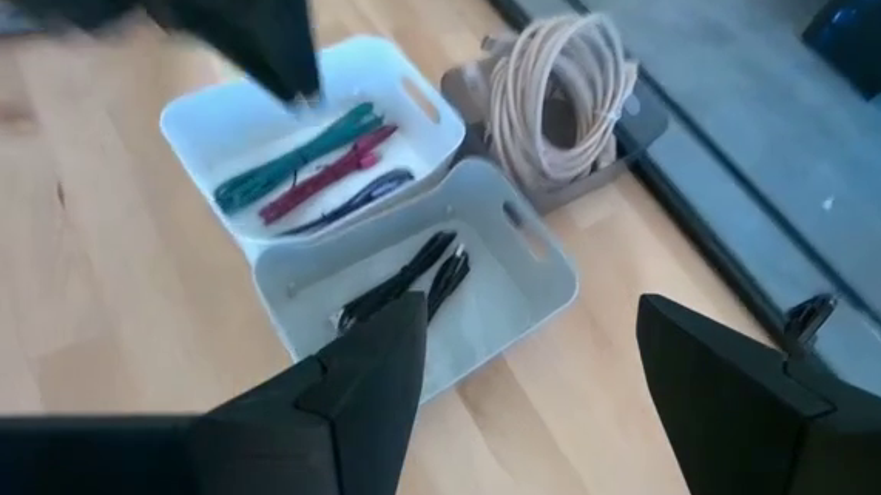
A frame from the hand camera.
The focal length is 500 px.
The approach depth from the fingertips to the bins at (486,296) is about 285 millimetres.
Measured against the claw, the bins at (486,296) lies left.
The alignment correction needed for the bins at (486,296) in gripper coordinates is 15 millimetres to the left and 148 millimetres down.
